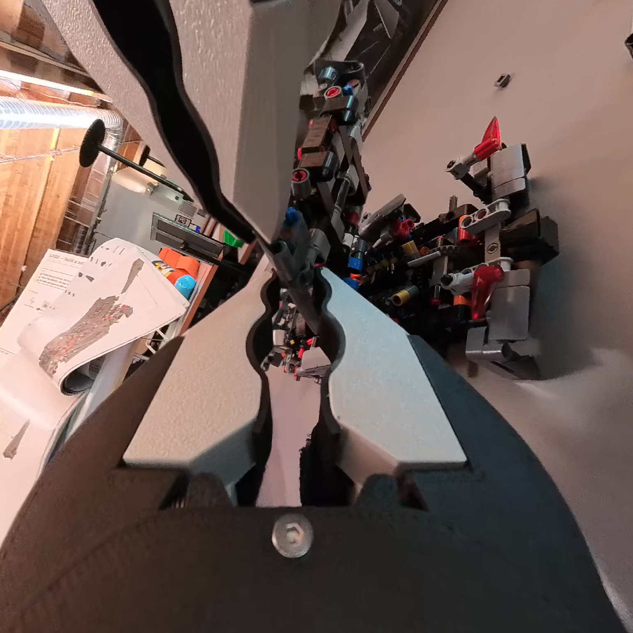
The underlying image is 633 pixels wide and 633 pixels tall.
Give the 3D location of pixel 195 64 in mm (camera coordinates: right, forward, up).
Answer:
(-24, 63, 50)

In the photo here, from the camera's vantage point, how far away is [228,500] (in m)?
0.06

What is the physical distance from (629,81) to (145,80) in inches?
8.82

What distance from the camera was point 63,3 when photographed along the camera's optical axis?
2.59 inches

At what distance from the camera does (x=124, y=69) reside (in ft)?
0.23

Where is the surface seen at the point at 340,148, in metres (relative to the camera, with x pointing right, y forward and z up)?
(0.009, 0.137, 0.070)

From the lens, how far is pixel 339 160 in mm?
135

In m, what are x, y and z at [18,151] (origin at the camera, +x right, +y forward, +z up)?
(-4.020, 4.096, 2.210)

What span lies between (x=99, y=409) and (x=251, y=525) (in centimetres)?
4.5

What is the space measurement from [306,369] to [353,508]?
194mm

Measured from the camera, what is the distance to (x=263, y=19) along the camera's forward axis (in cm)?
5.4

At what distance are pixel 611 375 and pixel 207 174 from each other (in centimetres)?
16.0

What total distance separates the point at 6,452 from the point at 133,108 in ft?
1.99

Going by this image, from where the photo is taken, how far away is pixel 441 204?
25.3 cm

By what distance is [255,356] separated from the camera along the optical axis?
0.09 metres

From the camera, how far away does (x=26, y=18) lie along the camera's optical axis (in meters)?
3.48

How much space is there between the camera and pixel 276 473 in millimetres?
303
